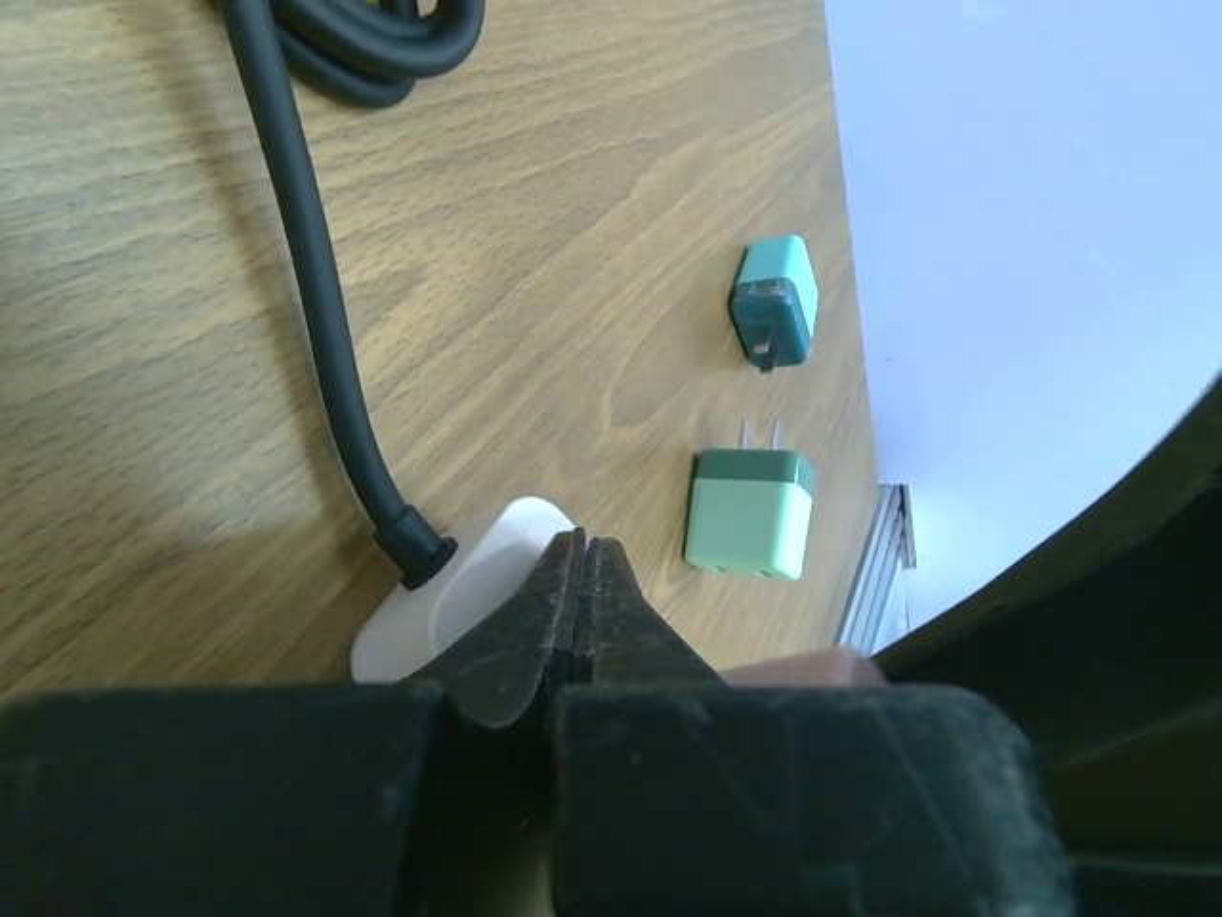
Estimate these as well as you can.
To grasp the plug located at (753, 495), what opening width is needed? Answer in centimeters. The plug located at (753, 495): about 5 cm.
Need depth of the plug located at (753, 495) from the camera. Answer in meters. Around 0.27 m.
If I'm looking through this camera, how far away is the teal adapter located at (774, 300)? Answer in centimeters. 31 cm, roughly.
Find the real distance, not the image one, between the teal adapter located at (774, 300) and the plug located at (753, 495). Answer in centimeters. About 9 cm.
